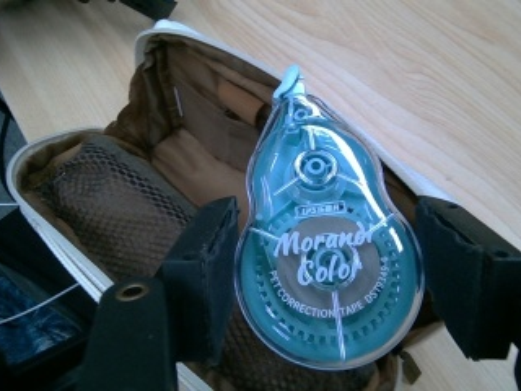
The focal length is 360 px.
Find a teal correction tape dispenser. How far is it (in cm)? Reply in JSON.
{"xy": [331, 272], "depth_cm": 7.7}
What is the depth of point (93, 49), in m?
0.299
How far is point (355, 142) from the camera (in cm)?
8.9
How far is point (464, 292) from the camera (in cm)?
7.4
